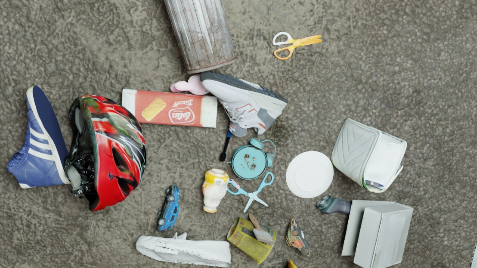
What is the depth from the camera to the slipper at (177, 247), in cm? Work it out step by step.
Edge pixels: (135, 243), (230, 252)
True size parallel to the image plane ≈ 24.8 cm
Size in the image = √((230 - 135)² + (252 - 243)²) = 95 px
Focal length ≈ 400 px
Depth = focal length × true size / size in the image = 400 × 24.8 / 95 = 104.4 cm
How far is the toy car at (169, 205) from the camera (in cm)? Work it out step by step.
Edge pixels: (176, 185), (161, 231)
True size parallel to the image plane ≈ 12.1 cm
Size in the image = √((176 - 161)² + (231 - 185)²) = 48 px
Depth = focal length × true size / size in the image = 400 × 12.1 / 48 = 100.8 cm
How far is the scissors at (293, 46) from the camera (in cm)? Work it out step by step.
Edge pixels: (272, 40), (322, 40)
True size parallel to the image plane ≈ 12.2 cm
Size in the image = 322 - 272 = 50 px
Depth = focal length × true size / size in the image = 400 × 12.2 / 50 = 97.6 cm
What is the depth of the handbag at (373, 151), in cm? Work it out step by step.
Edge pixels: (334, 144), (401, 171)
True size parallel to the image plane ≈ 17.7 cm
Size in the image = √((401 - 334)² + (171 - 144)²) = 72 px
Depth = focal length × true size / size in the image = 400 × 17.7 / 72 = 98.3 cm
